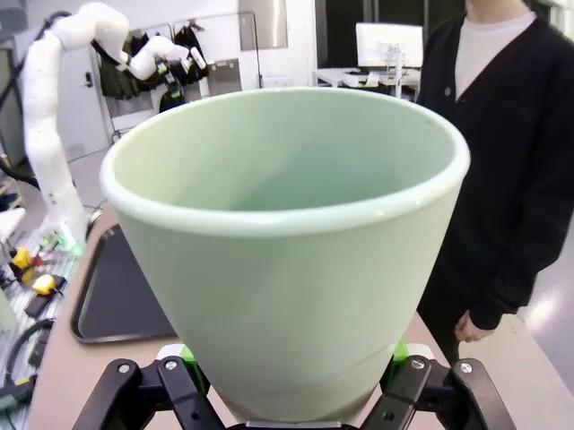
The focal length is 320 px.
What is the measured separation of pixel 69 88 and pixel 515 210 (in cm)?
459.9

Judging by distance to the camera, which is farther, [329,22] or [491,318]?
[329,22]

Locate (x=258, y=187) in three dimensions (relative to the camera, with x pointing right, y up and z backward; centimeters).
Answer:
(-1.1, 1.3, -12.0)

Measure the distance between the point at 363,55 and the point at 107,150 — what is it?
3.410 meters

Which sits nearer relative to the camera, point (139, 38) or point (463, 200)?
point (463, 200)

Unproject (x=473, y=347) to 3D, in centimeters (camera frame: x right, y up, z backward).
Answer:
(88.7, -59.5, -131.2)

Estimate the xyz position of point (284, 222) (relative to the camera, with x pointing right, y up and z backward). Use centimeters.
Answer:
(-0.1, 0.0, -4.8)

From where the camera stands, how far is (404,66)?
2.902 metres

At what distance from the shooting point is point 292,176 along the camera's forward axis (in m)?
0.120

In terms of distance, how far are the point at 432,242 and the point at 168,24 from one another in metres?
4.540

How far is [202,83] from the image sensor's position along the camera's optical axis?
3915 millimetres

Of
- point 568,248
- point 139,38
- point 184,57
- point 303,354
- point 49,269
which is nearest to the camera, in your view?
point 303,354

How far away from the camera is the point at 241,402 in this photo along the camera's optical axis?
9.1 centimetres

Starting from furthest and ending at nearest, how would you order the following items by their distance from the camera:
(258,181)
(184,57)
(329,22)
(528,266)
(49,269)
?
(329,22) > (184,57) > (49,269) > (528,266) > (258,181)

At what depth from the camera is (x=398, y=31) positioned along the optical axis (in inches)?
102.59

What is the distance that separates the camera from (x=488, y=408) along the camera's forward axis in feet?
0.226

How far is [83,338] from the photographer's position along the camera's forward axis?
41.5cm

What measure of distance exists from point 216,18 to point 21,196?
10.490 ft

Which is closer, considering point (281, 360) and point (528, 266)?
point (281, 360)

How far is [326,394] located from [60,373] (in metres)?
0.489

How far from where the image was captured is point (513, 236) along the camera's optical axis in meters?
0.498

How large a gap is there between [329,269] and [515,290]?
629 mm

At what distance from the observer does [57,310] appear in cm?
65.4
